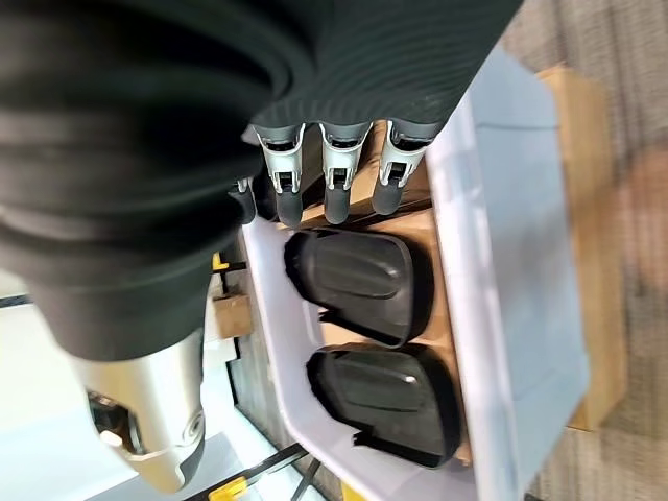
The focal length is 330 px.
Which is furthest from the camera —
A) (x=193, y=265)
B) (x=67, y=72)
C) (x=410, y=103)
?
(x=410, y=103)

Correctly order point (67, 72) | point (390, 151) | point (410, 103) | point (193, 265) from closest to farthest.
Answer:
1. point (67, 72)
2. point (193, 265)
3. point (410, 103)
4. point (390, 151)

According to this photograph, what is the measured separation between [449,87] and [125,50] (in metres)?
0.068

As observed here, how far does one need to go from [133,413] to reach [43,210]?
0.045 meters

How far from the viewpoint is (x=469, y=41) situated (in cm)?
6.3

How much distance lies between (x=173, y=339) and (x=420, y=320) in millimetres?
336

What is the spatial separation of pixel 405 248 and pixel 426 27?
0.300 meters

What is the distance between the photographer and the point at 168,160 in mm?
50

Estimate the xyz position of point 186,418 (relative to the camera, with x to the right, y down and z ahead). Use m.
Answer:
(-0.032, 0.036, 0.080)

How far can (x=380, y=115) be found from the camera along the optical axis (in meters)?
0.087

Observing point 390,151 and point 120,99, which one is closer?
point 120,99

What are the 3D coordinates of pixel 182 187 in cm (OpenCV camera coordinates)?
(-2.2, -1.3, 5.3)

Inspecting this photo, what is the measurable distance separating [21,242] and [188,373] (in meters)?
0.041

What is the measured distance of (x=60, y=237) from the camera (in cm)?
5.1

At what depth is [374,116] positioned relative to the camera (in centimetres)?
8.7

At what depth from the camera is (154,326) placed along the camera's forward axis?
0.063 meters

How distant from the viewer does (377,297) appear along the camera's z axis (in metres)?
0.400

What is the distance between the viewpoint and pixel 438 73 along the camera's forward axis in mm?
72

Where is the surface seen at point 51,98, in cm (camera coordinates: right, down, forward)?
(-3.4, -2.1, 4.1)

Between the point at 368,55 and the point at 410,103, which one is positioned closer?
the point at 368,55

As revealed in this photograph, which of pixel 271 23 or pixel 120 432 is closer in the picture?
pixel 271 23

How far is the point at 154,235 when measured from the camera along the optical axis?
0.055 meters
